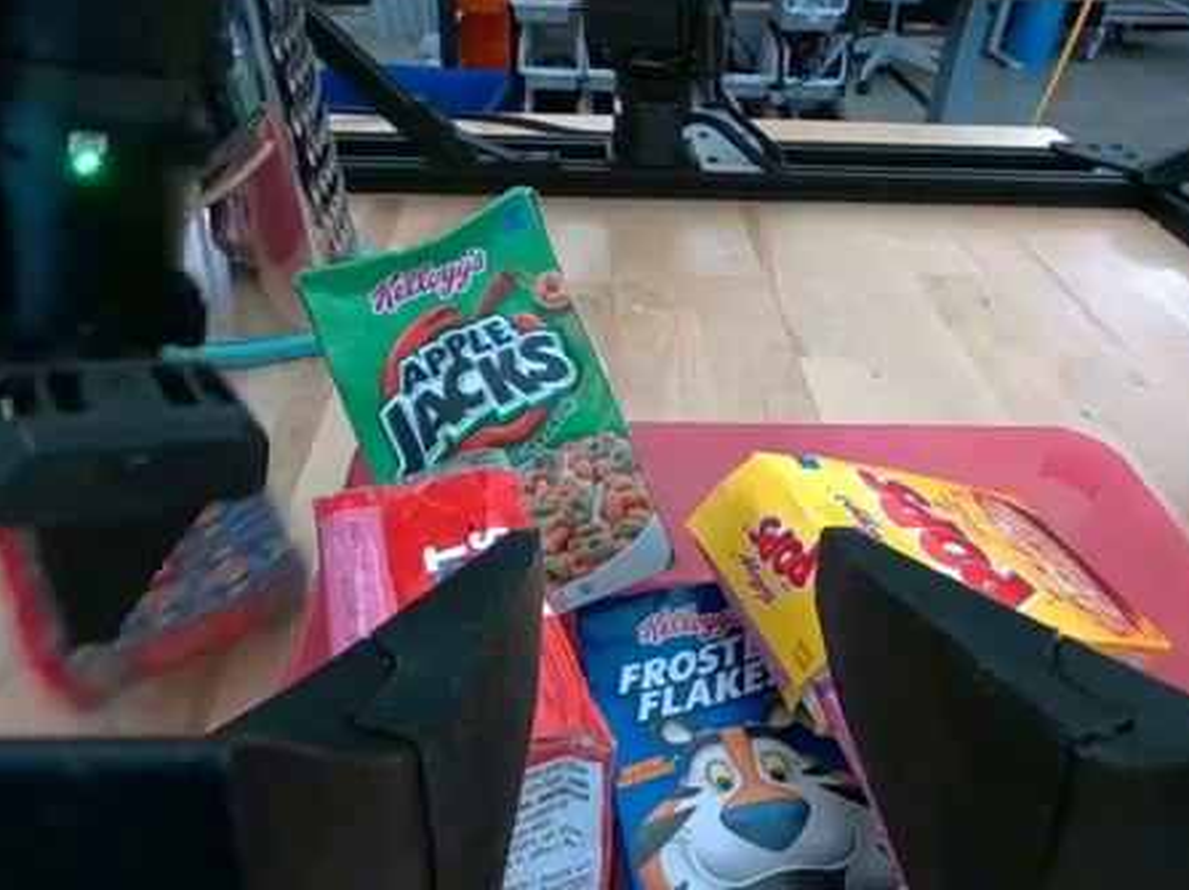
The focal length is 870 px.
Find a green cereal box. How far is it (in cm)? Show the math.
Position in the image: (467, 371)
Edges: (371, 466), (604, 375)
Size in the image = √((604 − 371)² + (466 − 375)²) = 250 px
Real size ≈ 7.1 cm
Depth = focal length × real size / size in the image = 870 × 7.1 / 250 = 24.7 cm
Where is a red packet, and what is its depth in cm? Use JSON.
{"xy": [403, 531], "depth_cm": 16.9}
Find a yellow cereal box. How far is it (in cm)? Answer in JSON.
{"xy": [966, 528], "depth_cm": 25.6}
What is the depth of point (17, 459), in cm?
17.3
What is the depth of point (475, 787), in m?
0.07
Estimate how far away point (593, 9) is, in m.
0.55
